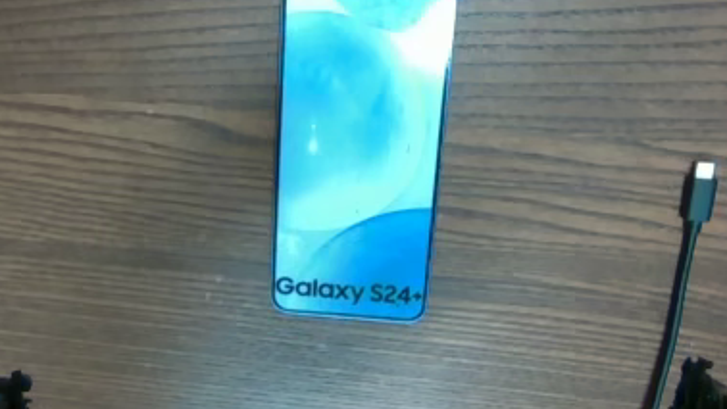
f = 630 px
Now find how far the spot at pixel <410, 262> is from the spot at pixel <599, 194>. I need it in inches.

About 3.7 inches

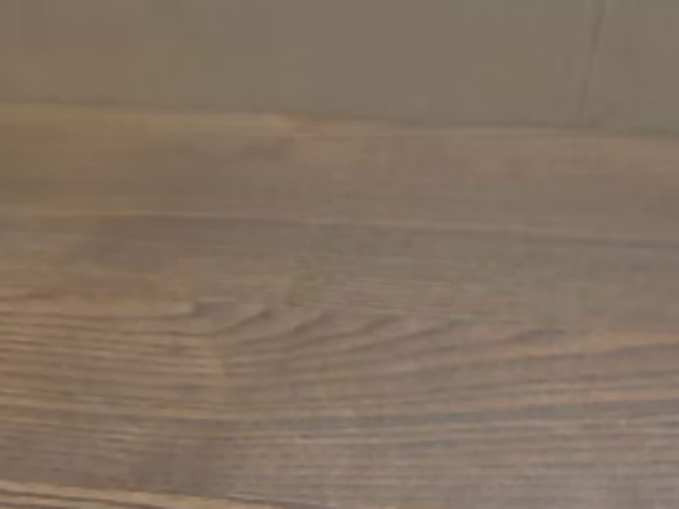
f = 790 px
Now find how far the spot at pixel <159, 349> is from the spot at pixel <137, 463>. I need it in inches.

About 2.8 inches

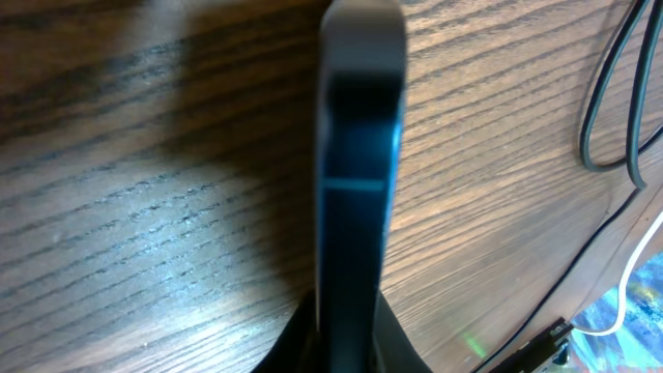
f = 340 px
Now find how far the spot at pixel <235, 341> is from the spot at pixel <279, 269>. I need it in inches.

About 1.6 inches

